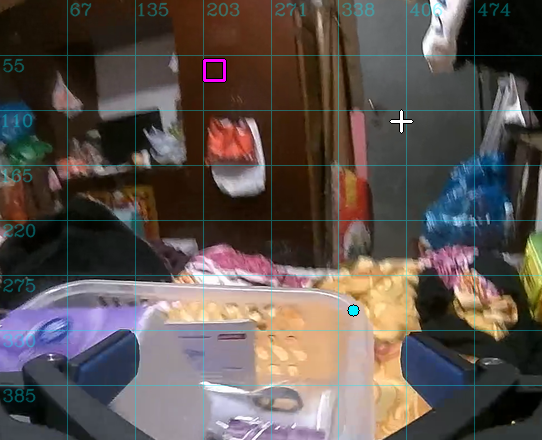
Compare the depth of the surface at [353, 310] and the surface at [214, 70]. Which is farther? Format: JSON {"answer": "surface at [214, 70]"}
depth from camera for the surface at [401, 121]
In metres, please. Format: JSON {"answer_m": 2.46}
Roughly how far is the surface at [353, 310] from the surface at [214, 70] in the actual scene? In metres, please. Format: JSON {"answer_m": 2.37}
